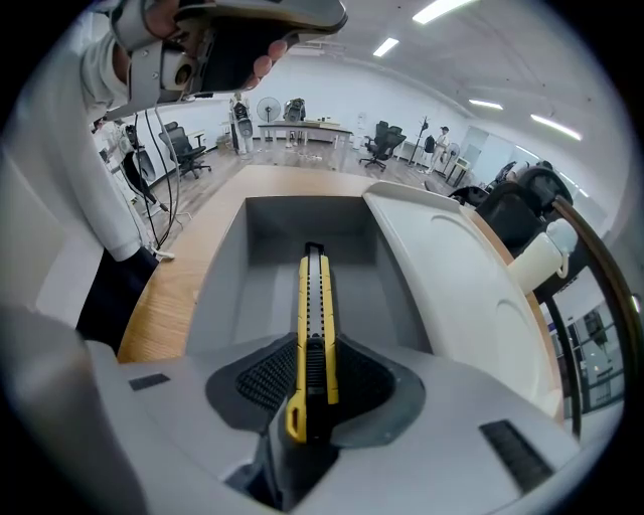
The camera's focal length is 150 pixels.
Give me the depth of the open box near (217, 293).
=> 90 mm
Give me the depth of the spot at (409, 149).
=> 3605 mm
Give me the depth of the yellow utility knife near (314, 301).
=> 115 mm
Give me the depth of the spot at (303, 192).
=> 267 mm
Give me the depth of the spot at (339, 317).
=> 125 mm
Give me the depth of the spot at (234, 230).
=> 114 mm
